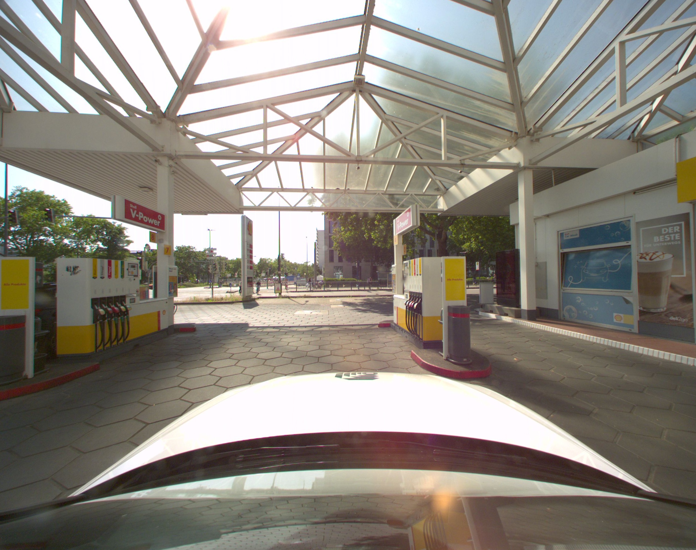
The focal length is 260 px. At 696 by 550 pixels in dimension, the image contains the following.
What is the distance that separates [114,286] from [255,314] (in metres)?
6.15

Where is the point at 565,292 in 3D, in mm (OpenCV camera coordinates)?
(6562, 570, 8057)

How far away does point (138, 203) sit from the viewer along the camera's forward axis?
6.15 meters

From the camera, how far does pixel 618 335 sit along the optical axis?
19.6ft

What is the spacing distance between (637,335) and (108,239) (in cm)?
7520

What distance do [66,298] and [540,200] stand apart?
12.4m

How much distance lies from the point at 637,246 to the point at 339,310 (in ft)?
33.9

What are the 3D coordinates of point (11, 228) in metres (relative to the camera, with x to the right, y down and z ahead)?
(-56.46, -7.40, 43.05)

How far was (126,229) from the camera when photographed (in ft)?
189

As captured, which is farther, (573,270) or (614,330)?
(573,270)

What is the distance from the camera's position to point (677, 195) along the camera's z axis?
17.2ft

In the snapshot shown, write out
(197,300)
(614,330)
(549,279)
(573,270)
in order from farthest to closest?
1. (197,300)
2. (549,279)
3. (573,270)
4. (614,330)

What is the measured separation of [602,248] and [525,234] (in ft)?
6.18

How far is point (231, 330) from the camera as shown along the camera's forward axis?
25.6ft

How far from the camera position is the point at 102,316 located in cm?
492

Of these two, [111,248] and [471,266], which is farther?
[471,266]

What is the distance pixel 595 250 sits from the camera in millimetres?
7291

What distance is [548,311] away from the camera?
8625mm

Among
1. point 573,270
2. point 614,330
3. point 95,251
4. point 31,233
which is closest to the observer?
point 614,330

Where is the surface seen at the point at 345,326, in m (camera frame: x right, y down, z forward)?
(-0.24, 1.69, 8.36)

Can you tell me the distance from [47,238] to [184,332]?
63.6 metres

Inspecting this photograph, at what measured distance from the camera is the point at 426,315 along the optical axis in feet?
17.5

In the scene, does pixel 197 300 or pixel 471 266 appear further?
pixel 471 266
